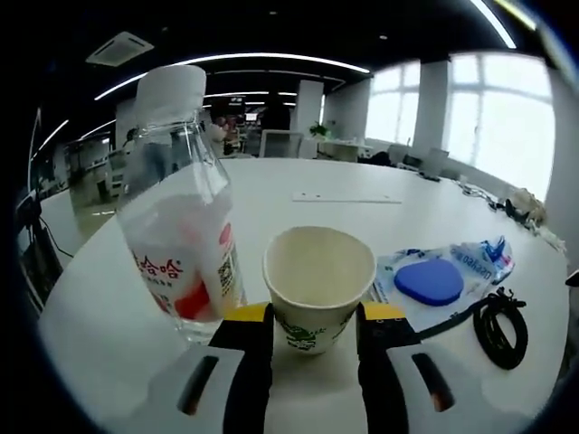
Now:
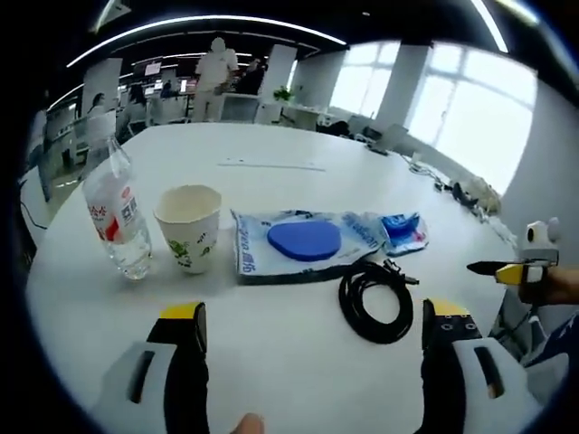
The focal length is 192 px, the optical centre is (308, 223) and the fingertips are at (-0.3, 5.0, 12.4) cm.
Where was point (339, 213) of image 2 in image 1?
[446, 248]
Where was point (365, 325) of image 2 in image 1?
[505, 353]
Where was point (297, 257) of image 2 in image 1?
[434, 302]
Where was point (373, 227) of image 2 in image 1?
[479, 258]
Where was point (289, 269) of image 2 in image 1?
[438, 318]
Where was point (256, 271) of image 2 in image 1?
[415, 326]
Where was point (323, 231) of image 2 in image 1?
[443, 269]
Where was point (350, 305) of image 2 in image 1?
[499, 339]
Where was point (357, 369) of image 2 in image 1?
out of view
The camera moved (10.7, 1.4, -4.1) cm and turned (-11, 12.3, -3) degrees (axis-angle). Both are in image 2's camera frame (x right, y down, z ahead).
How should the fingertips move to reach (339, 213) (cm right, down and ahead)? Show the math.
In image 1: (446, 248)
Lens distortion: too large to triangulate
Depth by eye ≈ 34.0 cm
Right of the camera ≈ 5.5 cm
Down from the camera ≈ -1.6 cm
Offset = (right, down, depth) - fingertips = (5.5, -1.6, 34.0) - (-0.3, 5.0, 12.4) = (5.8, -6.6, 21.6) cm
Would closing now pinch that exact spot? no
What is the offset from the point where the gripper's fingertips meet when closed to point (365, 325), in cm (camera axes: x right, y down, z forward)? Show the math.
In image 1: (505, 353)
Lens distortion: too large to triangulate
Depth by eye ≈ 18.0 cm
Right of the camera ≈ 6.2 cm
Down from the camera ≈ 11.0 cm
Offset = (right, down, depth) - fingertips = (6.2, 11.0, 18.0) - (-0.3, 5.0, 12.4) = (6.5, 6.0, 5.6) cm
Would closing now pinch that exact spot? no
